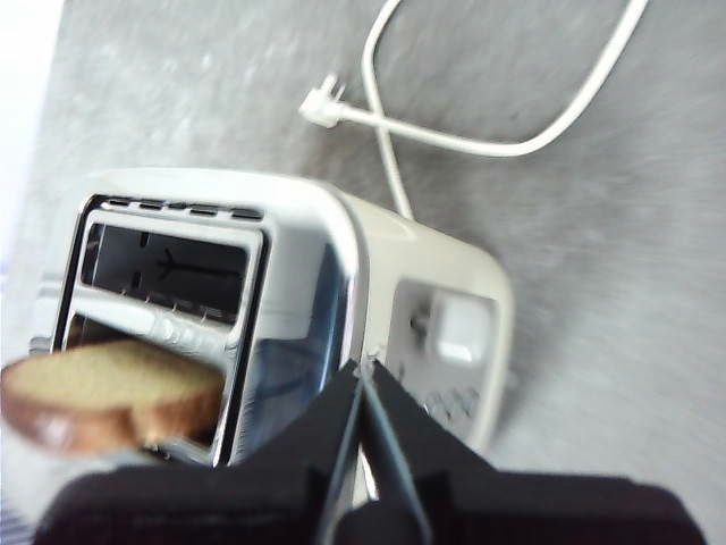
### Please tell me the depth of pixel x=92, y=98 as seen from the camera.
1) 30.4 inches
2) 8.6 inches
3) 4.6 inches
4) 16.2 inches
1

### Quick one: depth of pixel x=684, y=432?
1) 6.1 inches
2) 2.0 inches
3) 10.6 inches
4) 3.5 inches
3

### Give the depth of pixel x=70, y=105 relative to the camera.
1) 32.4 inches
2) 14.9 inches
1

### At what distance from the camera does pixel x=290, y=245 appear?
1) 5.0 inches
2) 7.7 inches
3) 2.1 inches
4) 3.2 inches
2

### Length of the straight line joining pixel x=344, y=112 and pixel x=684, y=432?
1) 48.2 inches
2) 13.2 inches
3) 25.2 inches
2

